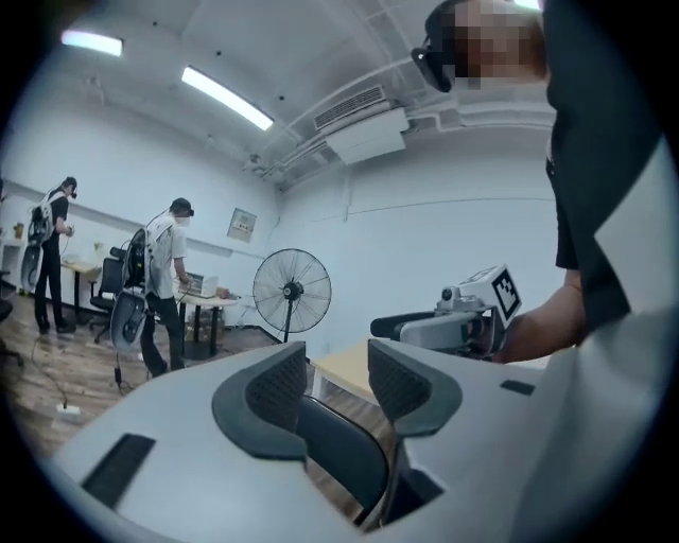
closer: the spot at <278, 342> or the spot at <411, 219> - The spot at <411, 219>.
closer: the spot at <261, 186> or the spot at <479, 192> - The spot at <479, 192>.
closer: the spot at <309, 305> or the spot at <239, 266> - The spot at <309, 305>.
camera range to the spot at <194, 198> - 6.7 ft.
